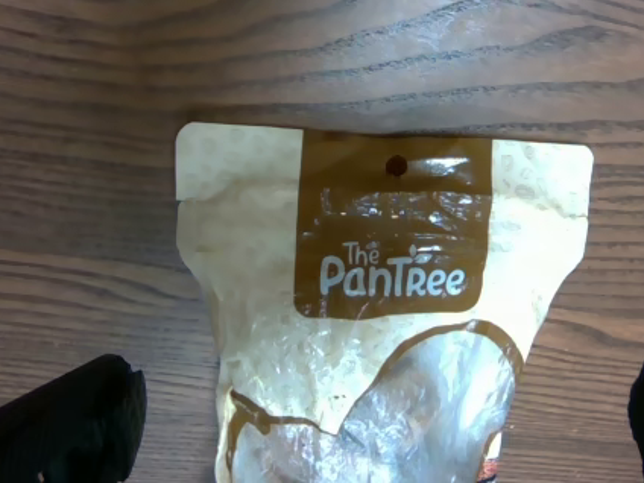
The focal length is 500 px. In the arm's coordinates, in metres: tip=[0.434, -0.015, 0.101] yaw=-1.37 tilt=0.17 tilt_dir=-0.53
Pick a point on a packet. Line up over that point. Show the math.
Packet: at (380, 249)
Where the gripper would land: (341, 234)
Error right in the image ≈ 0.013 m
Error up in the image ≈ -0.006 m
Image right, in the arm's axes = (cos(yaw), sin(yaw)) = (cos(-1.37), sin(-1.37)) = (0.199, -0.980)
Image up, in the arm's axes = (-sin(yaw), cos(yaw)) = (0.980, 0.199)
Move = error right × image right + error up × image up = 0.013 × (0.199, -0.980) + (-0.006) × (0.980, 0.199) = (-0.003, -0.014) m
Goal = tip + move = (0.434, -0.015) + (-0.003, -0.014) = (0.431, -0.029) m
Distance to move = √((-0.003)² + (-0.014)²) = 0.014 m
Already lined up (within 0.02 m)? 0.014 < 0.02, so yes
